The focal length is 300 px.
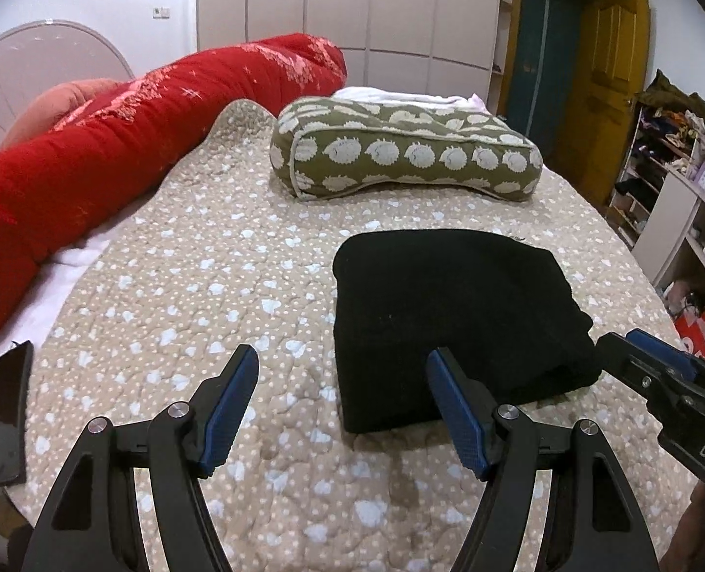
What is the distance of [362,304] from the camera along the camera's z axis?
193 mm

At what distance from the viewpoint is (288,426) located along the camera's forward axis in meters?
0.173

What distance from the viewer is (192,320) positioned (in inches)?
8.91

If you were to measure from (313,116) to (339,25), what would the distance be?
1826 mm

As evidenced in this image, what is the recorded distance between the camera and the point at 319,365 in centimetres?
20.6

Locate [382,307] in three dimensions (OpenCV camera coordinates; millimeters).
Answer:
(19, 14, 188)

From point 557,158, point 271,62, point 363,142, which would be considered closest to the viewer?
point 363,142

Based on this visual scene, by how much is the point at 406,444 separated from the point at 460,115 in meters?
0.506

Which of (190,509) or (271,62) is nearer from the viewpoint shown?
(190,509)

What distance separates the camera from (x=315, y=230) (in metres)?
0.329

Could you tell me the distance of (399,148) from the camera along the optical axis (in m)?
0.346

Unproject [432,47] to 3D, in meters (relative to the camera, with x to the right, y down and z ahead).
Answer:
(0.536, -1.540, 1.446)

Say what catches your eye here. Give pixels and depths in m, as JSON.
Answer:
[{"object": "green hedgehog-print pillow", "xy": [404, 149], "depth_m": 0.348}, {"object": "long red bolster", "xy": [116, 145], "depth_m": 0.287}, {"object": "beige quilted bed", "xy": [200, 291], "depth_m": 0.250}, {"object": "black pants", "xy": [448, 311], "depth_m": 0.181}]

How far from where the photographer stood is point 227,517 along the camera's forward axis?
0.407ft

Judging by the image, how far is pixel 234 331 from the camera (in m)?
0.222

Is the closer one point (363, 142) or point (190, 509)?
point (190, 509)

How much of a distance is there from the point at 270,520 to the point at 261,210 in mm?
334

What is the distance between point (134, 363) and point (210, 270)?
0.119 meters
